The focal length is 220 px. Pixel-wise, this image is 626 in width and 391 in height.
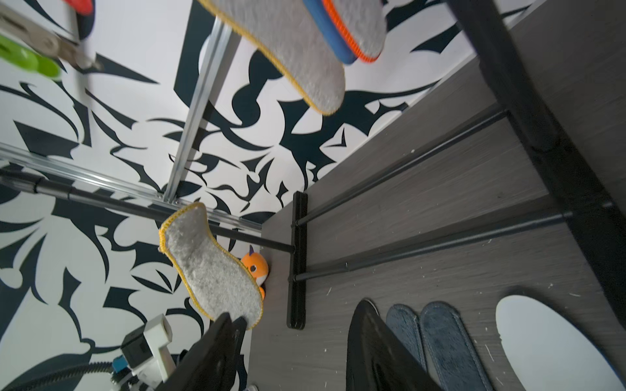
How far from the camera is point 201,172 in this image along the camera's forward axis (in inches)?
29.03

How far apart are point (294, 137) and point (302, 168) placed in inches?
4.98

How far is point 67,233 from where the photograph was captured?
0.670m

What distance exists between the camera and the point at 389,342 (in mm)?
74

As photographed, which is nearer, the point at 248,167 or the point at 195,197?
the point at 248,167

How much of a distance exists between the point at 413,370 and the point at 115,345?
891 millimetres

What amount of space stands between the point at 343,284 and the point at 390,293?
0.122 meters

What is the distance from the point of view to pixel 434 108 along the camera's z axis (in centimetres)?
44.3

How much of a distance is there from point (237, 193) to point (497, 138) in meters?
0.747

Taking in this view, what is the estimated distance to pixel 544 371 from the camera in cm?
23.3

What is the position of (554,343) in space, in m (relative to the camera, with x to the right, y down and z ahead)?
(0.268, 0.145, 0.232)

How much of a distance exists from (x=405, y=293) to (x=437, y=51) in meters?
0.437

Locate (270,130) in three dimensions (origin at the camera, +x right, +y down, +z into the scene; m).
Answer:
(-0.084, -0.171, 0.597)

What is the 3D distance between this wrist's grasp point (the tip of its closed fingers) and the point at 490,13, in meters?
0.223

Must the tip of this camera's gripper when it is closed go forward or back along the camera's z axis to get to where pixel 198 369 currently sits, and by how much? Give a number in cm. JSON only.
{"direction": "back", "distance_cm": 3.4}

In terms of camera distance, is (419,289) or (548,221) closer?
(548,221)

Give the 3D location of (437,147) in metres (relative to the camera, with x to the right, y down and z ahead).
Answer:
(0.238, -0.082, 0.384)

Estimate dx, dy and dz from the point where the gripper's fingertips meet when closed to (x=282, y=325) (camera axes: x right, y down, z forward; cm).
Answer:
(-5.7, 31.0, 56.6)

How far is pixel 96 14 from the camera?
1.268 ft

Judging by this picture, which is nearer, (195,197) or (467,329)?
(467,329)

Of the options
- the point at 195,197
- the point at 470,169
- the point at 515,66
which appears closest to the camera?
the point at 515,66

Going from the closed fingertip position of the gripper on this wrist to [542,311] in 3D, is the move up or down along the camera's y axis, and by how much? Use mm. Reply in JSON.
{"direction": "down", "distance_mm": 68}

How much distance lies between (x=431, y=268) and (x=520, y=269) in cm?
10.9

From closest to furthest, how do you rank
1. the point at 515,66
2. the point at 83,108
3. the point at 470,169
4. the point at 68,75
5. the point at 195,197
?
the point at 515,66 < the point at 470,169 < the point at 68,75 < the point at 83,108 < the point at 195,197

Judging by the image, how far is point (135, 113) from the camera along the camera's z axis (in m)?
0.551

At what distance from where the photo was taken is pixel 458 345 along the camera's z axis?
0.301m

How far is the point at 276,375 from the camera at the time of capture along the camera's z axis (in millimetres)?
620
